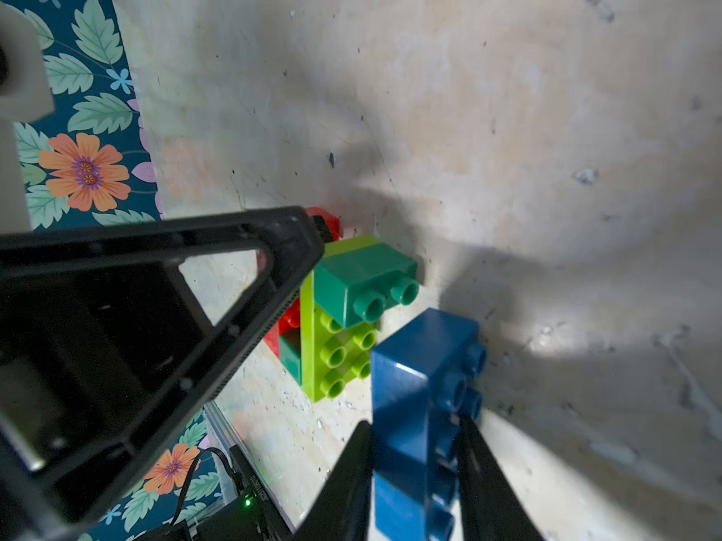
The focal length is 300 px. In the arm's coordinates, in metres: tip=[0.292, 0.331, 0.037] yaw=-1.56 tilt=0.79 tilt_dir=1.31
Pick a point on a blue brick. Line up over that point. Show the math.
Blue brick: pixel (423, 355)
Spot straight below the gripper: (408, 435)
Gap right in the image ≈ 0.006 m
Gap up in the image ≈ 0.029 m
Image right, in the arm's axes = (cos(yaw), sin(yaw)) = (cos(-1.56), sin(-1.56)) = (0.011, -1.000)
Image up, in the arm's axes = (-sin(yaw), cos(yaw)) = (1.000, 0.011)
Move = gap right × image right + gap up × image up = 0.006 × (0.011, -1.000) + 0.029 × (1.000, 0.011) = (0.029, -0.006) m
New position = tip + move = (0.292, 0.331) + (0.029, -0.006) = (0.321, 0.325) m
Distance to move = √(0.029² + (-0.006)²) = 0.030 m
Lined up before the move (within 0.02 m)? 0.030 ≥ 0.02, so no
